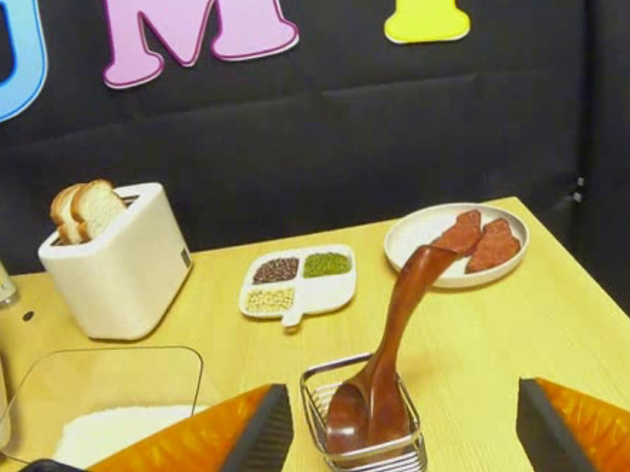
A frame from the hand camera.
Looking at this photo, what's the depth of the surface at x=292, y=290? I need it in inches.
Around 24.1 in.

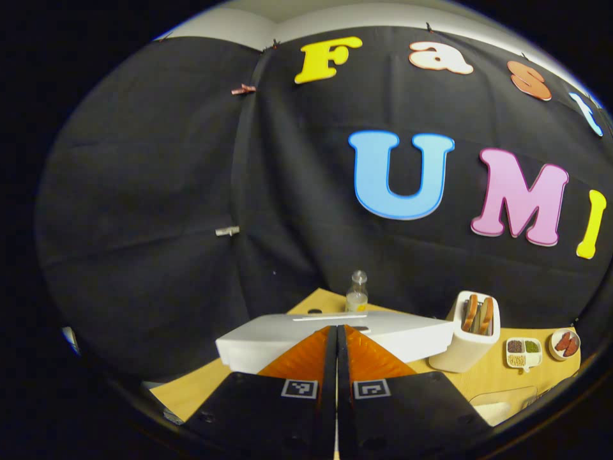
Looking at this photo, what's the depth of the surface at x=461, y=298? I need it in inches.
Around 14.1 in.

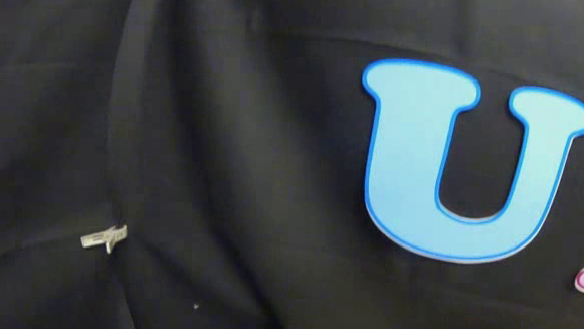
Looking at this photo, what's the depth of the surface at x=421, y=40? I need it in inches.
Around 15.3 in.

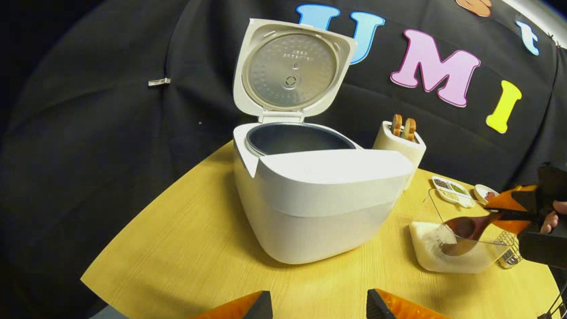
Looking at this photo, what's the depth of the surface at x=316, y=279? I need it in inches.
Around 10.6 in.

